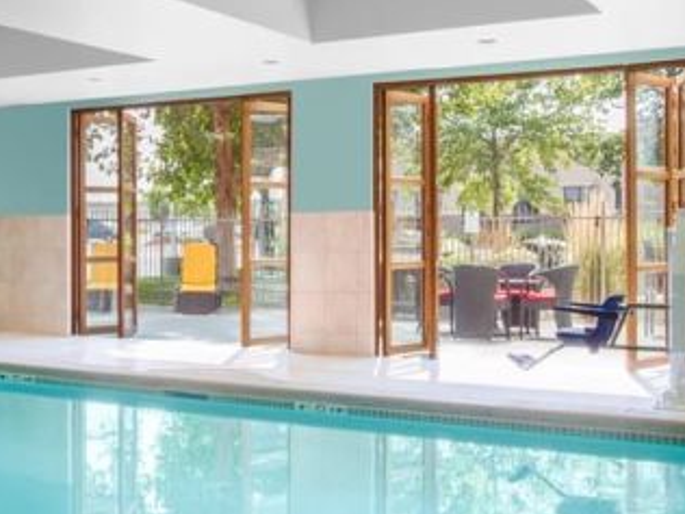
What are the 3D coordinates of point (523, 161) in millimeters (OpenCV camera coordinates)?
(2828, -1501, 17582)

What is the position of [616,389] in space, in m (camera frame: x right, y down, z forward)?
(1.69, 0.83, 6.94)

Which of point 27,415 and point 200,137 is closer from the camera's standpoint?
point 27,415

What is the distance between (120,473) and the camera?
5.18m

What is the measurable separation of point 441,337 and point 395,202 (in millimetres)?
2365

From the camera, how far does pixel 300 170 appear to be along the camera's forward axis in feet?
29.0

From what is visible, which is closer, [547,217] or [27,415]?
[27,415]

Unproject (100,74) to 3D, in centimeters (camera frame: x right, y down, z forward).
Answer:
(-184, -138, 811)

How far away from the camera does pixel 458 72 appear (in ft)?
27.0

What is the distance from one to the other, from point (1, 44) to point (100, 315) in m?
3.09

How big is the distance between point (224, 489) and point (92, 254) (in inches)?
225

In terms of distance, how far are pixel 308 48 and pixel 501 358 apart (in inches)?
122

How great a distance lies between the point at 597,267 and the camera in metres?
12.5

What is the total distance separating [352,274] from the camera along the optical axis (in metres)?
8.66

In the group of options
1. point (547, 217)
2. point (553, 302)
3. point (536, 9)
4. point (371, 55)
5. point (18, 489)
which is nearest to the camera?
point (18, 489)

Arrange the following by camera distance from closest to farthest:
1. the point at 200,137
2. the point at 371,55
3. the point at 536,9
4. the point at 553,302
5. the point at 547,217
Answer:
the point at 536,9 < the point at 371,55 < the point at 553,302 < the point at 547,217 < the point at 200,137

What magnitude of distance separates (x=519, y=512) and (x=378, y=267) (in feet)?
13.6

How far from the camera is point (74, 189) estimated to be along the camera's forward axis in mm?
9966

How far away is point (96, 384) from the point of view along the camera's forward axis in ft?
24.5

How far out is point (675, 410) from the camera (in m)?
6.03

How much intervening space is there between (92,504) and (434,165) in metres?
4.78

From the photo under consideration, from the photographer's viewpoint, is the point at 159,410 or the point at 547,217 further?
the point at 547,217

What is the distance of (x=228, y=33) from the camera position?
654cm
